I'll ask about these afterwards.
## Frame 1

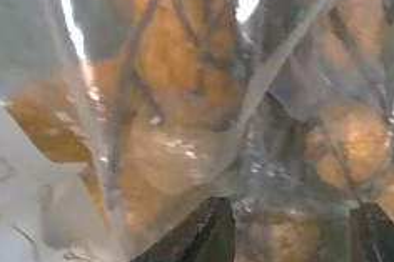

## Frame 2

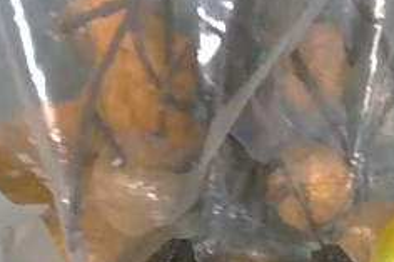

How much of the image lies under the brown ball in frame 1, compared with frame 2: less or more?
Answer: More
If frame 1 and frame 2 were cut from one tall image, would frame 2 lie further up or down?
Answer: Up
